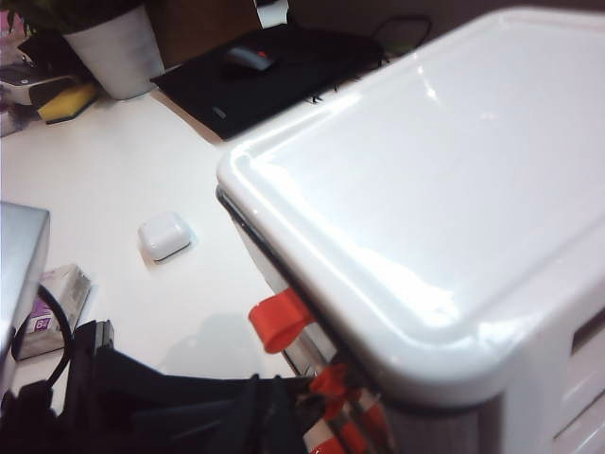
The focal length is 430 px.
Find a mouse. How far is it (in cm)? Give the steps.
Pixel: (242, 61)
Edge pixels: (249, 73), (251, 47)
Size in the image = √((251 - 249)² + (73 - 47)²) = 26 px
Real size ≈ 4.1 cm
Distance = focal length · real size / size in the image = 430 · 4.1 / 26 = 67.8 cm
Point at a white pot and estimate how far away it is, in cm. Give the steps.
Pixel: (118, 51)
Edge pixels: (89, 69), (156, 43)
Size in the image = √((156 - 89)² + (69 - 43)²) = 72 px
Real size ≈ 13.3 cm
Distance = focal length · real size / size in the image = 430 · 13.3 / 72 = 79.4 cm
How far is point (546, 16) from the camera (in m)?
0.19
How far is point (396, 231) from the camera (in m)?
0.11
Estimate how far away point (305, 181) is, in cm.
14.4
